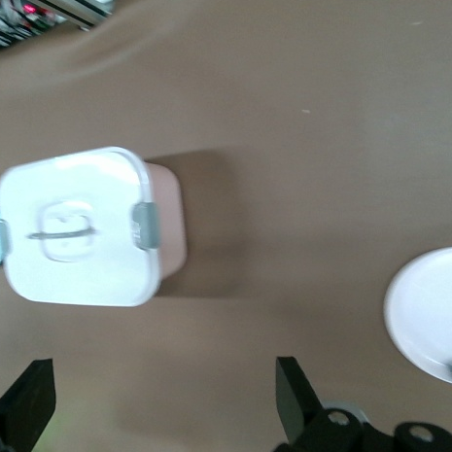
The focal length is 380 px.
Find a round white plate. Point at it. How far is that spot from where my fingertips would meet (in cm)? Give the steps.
Where the fingertips would meet: at (165, 365), depth ≈ 16.4 cm
Round white plate: at (441, 309), depth ≈ 49.7 cm
Ahead = object depth - fingertip depth = 49.7 - 16.4 = 33.3 cm
Right of the fingertips ≈ 34.7 cm
Down from the fingertips ≈ 4.9 cm
Total distance = √(ahead² + right² + down²) = √(33.3² + 34.7² + 4.9²) = 48.3 cm
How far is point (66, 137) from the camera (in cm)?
77.8
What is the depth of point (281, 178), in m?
0.582
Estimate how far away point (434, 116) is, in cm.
48.1
